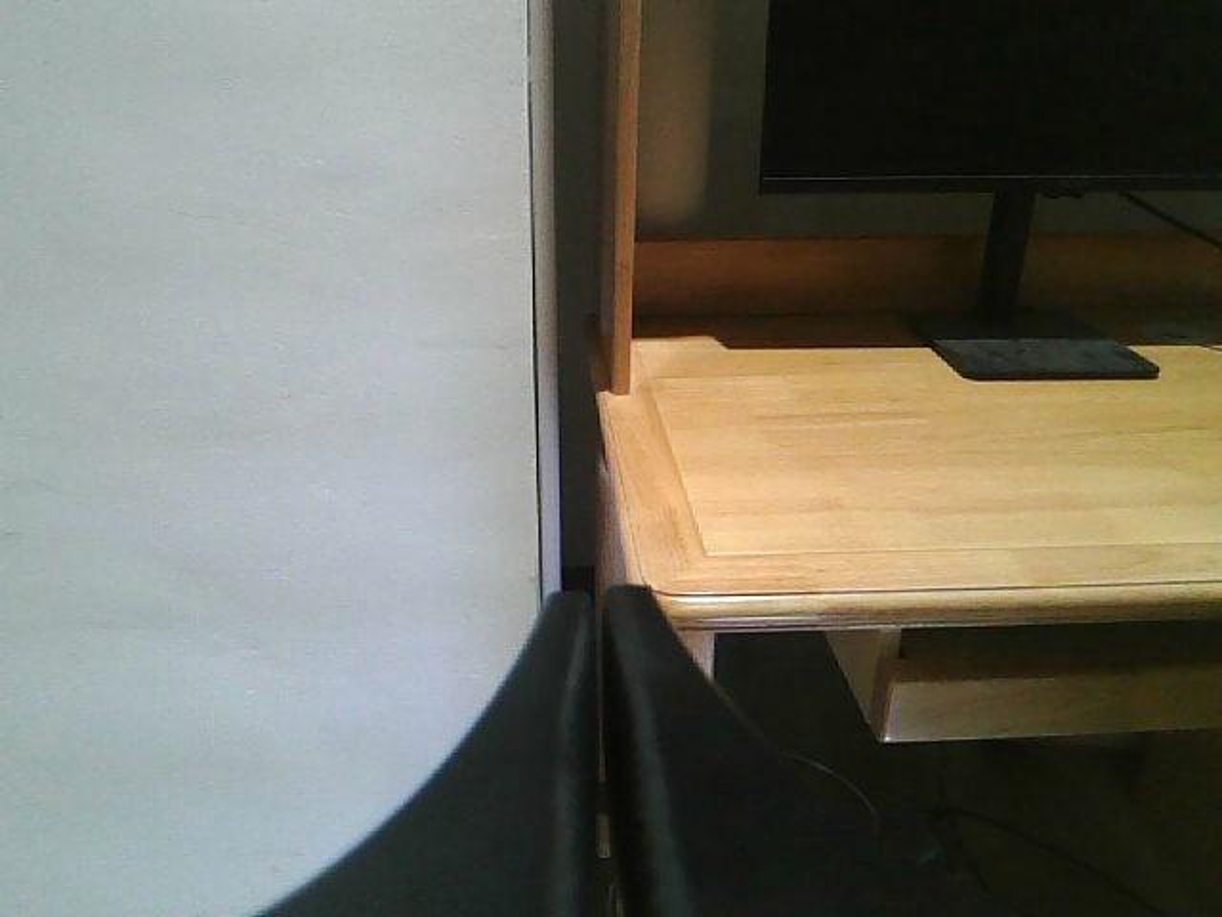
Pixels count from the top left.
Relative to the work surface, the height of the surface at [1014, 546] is 0.000 meters.
